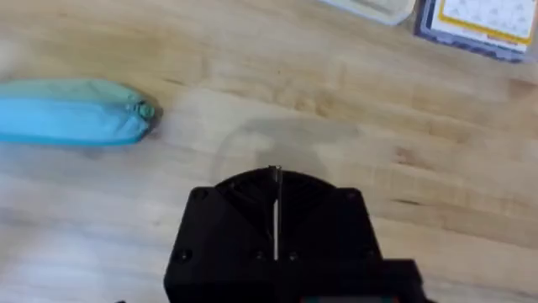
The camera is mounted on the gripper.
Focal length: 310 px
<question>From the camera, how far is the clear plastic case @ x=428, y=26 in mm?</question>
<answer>About 454 mm.</answer>
